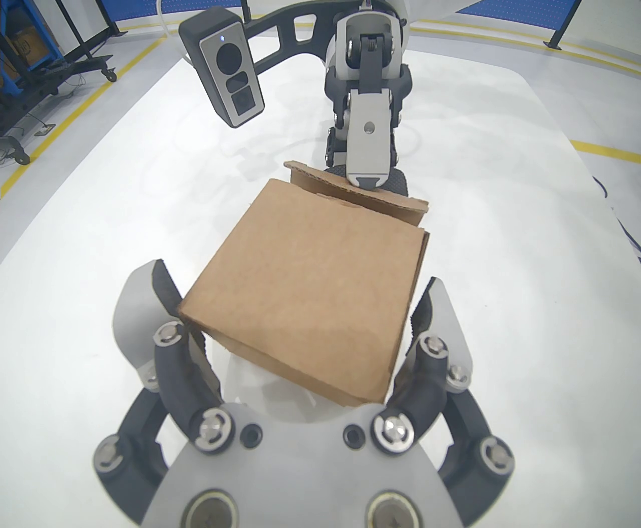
From the camera, how far is the surface at (275, 83)?
Answer:
About 0.339 m.
Is there a carton in this image?
Answer:
Yes.
